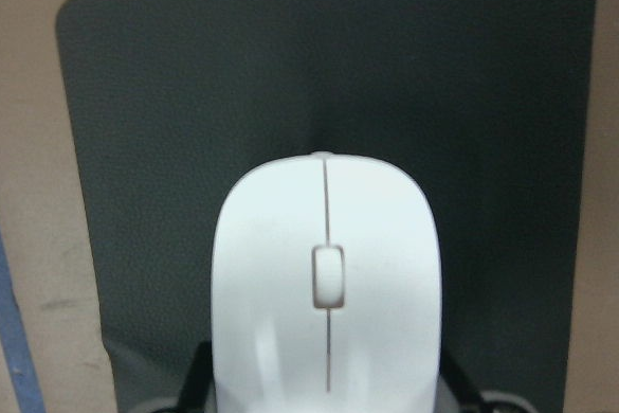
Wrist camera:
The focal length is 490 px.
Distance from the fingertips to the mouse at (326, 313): 4.2 cm.
